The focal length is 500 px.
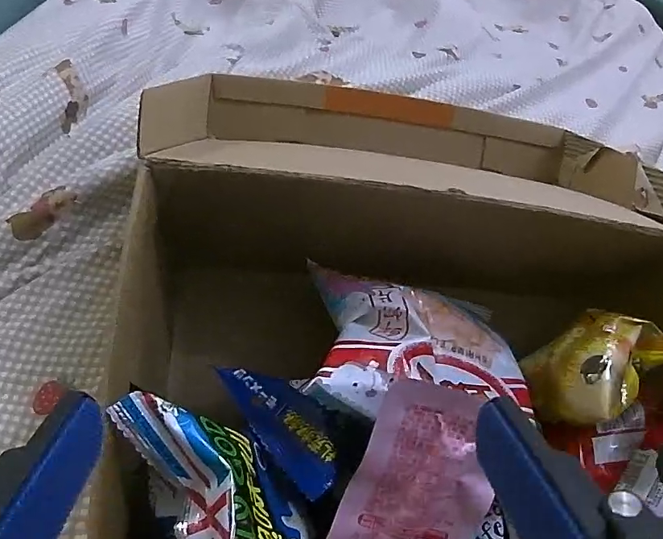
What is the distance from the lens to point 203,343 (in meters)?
0.258

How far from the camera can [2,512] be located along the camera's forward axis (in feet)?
0.199

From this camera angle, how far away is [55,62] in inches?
14.92

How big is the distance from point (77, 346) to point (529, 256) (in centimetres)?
26.2

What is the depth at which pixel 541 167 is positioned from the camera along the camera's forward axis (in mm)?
375

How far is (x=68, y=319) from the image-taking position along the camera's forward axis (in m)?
0.280

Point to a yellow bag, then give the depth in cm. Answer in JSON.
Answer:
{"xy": [590, 367], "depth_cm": 19.8}

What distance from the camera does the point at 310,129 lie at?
35.0cm

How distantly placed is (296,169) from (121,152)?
0.220m

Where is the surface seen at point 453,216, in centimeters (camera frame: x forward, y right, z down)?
(20.8, 5.2, -2.2)

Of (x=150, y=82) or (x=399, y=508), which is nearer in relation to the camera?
(x=399, y=508)

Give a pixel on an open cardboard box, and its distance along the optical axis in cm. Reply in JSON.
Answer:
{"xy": [413, 198], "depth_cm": 19.6}

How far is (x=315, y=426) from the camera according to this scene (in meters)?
0.191

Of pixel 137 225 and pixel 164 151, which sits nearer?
pixel 137 225

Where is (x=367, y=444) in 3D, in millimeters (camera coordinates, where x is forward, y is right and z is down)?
(171, 14, 63)

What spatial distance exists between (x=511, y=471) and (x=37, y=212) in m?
0.326

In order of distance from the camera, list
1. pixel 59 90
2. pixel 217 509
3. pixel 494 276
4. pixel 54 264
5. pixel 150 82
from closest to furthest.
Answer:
pixel 217 509, pixel 494 276, pixel 54 264, pixel 59 90, pixel 150 82

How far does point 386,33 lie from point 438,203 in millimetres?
601

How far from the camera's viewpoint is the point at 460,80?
1.877ft

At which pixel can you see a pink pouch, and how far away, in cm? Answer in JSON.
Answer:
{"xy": [405, 496], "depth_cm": 17.3}
